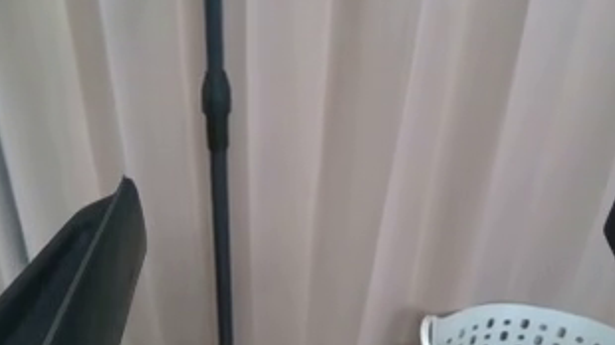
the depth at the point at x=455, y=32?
The camera is 94 cm from the point at x=455, y=32.
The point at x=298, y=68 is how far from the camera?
Around 100 cm.
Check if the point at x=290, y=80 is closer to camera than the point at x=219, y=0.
Nope.
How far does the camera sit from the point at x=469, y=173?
Looks like 105 cm.
